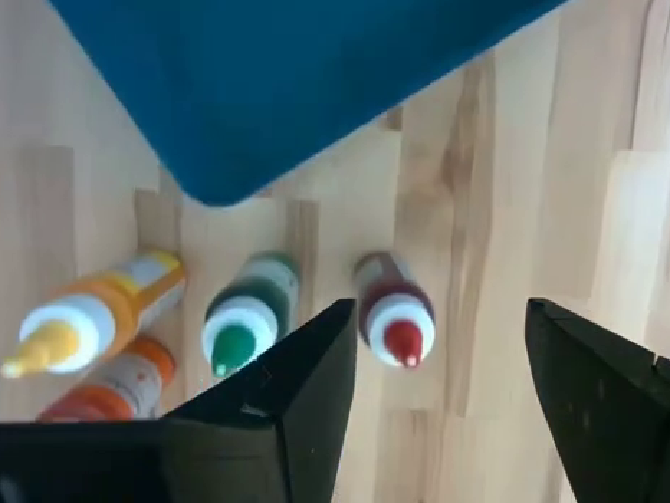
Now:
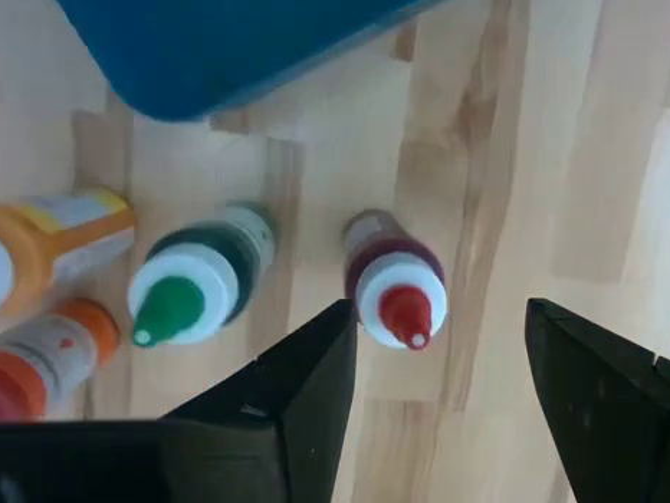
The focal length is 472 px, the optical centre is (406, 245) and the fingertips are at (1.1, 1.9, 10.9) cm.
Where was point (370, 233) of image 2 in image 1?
[374, 276]
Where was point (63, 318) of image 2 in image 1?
[136, 355]
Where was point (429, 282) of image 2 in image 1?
[419, 317]
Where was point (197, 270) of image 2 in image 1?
[249, 318]
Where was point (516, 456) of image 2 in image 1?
[514, 456]
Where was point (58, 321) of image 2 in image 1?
[133, 358]
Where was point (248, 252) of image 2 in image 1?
[281, 297]
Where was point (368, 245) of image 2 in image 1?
[373, 287]
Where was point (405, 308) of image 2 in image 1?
[402, 338]
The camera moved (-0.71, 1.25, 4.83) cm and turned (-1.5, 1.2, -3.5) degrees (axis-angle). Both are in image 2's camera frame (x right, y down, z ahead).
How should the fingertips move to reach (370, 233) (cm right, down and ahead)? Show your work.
Same point in image 1: (374, 276)
Lens distortion: small
Without the rotation = (374, 276) rotated by (1.5, -1.2, 3.5) degrees = (363, 261)
Shift in y = 261 − 233 = 28 px
Pixels from centre = 261 − 245 = 16 px
Depth = (focal length × move down − pixels from centre × move ahead) / shift = (472 × 1.25 − 16 × 4.83) / 28 = (590 − 77.28) / 28 = 512.72 / 28 = 18.3 cm
Right of the camera = (x − centre x) × depth / focal length = (370 − 406) × 18.3 / 472 = -1.4 cm
Down from the camera = (y − centre y) × depth / focal length = (233 − 245) × 18.3 / 472 = -0.5 cm
Offset = (right, down, depth) − fingertips = (-1.4, -0.5, 18.3) − (1.1, 1.9, 10.9) = (-2.5, -2.4, 7.4) cm
Between the fingers? no
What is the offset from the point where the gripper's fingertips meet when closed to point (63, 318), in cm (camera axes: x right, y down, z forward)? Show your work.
Same point in image 1: (136, 355)
Lens distortion: small
Without the rotation = (136, 355) rotated by (1.5, -1.2, 3.5) degrees = (118, 326)
Shift in x = 118 − 63 = 55 px
Pixels from centre = 118 − 406 = -288 px
Depth = (focal length × move right − pixels from centre × move ahead) / shift = (472 × (-0.71) − (-288) × 4.83) / 55 = (-335.12 − (-1391.04)) / 55 = 1055.92 / 55 = 19.2 cm
Right of the camera ≈ -14.1 cm
Down from the camera ≈ 3.0 cm
Offset = (right, down, depth) − fingertips = (-14.1, 3.0, 19.2) − (1.1, 1.9, 10.9) = (-15.2, 1.1, 8.3) cm
Between the fingers? no
